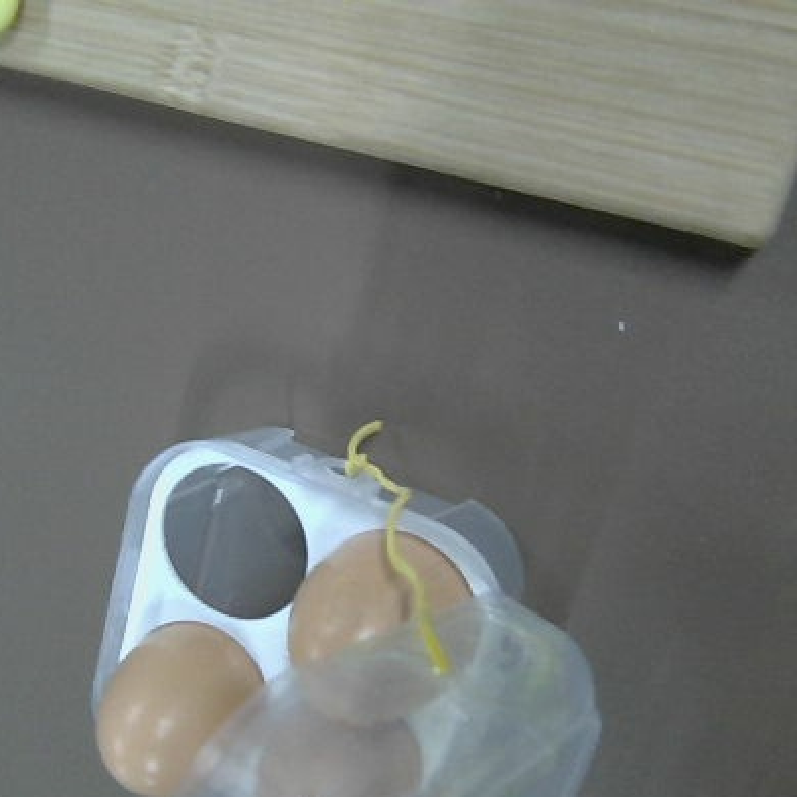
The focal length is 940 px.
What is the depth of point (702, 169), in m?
0.197
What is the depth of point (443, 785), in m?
0.163
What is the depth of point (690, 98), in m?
0.195
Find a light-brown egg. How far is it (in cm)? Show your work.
Location: (187, 678)
Edges: (111, 774), (222, 634)
Span in the image = sqrt((222 - 111)^2 + (774 - 634)^2) = 179 px
Real span: about 4.4 cm
Distance from the camera = focal length * real span / span in the image = 940 * 4.4 / 179 = 23.1 cm
